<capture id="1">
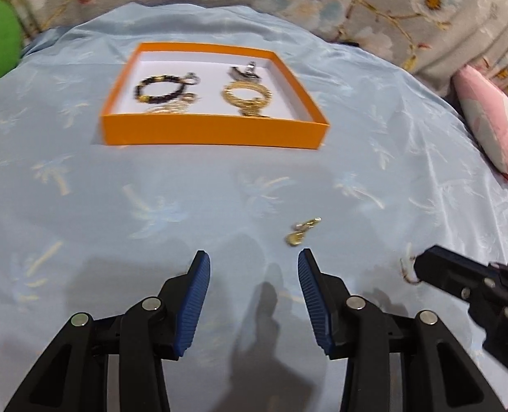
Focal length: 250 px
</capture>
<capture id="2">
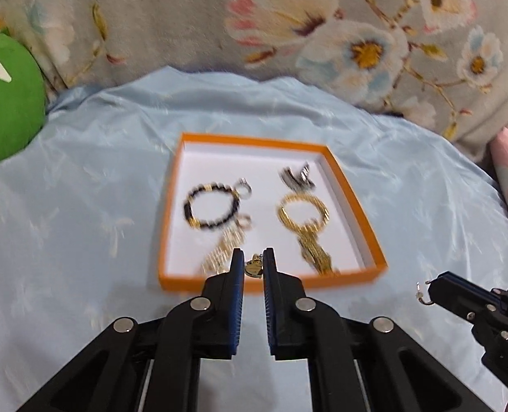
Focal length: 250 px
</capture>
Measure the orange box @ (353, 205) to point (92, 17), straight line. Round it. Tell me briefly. 0.49 metres or so.
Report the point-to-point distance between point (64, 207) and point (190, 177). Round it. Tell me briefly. About 0.16 metres.
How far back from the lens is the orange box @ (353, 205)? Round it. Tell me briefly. Close to 0.28 metres.
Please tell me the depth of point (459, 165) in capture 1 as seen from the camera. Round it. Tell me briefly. Looks like 0.34 metres.
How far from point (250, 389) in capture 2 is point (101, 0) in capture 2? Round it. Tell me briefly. Best guess: 0.52 metres.
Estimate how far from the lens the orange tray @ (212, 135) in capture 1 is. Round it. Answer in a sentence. That's 0.21 metres.
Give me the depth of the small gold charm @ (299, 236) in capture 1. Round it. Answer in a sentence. It's about 0.17 metres away.
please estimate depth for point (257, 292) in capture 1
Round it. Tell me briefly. Maybe 0.14 metres.
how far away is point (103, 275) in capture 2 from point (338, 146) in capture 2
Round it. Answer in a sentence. I'd say 0.36 metres.
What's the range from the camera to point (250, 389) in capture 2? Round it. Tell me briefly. 0.15 metres.
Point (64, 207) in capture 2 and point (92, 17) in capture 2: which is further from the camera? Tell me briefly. Looks like point (92, 17) in capture 2.
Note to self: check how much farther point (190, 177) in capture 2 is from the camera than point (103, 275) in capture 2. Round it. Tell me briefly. by 0.11 metres
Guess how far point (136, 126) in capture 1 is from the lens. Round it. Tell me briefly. 0.18 metres from the camera.
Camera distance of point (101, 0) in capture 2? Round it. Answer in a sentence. The camera is 0.24 metres from point (101, 0) in capture 2.
